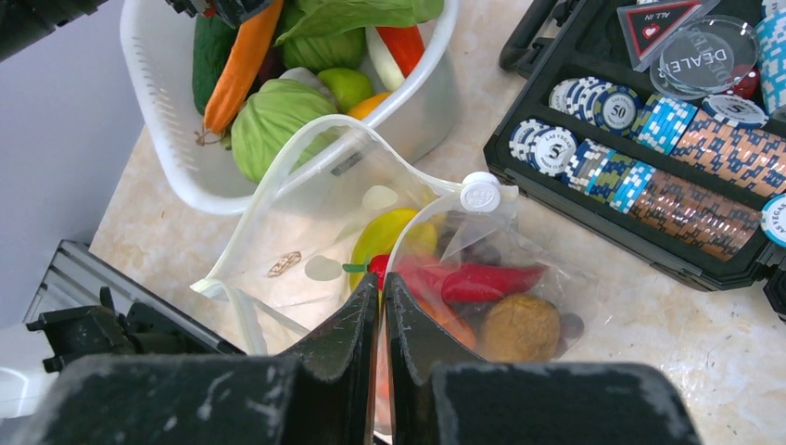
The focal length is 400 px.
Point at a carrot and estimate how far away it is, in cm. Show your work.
Position in the image: (255, 32)
Endpoints: (228, 58), (258, 70)
Apparent size = √((258 − 228)² + (70 − 58)²) = 32 px
Real size ≈ 2.9 cm
Depth = focal length × real size / apparent size = 400 × 2.9 / 32 = 36.2 cm
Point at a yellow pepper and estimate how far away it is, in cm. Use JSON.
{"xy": [383, 231], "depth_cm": 30.2}
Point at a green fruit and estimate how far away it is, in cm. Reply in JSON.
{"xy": [348, 82], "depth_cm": 40.2}
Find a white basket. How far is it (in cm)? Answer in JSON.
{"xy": [413, 120], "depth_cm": 32.3}
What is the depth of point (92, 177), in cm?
62.9
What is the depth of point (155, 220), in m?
0.555
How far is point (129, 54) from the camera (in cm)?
40.2
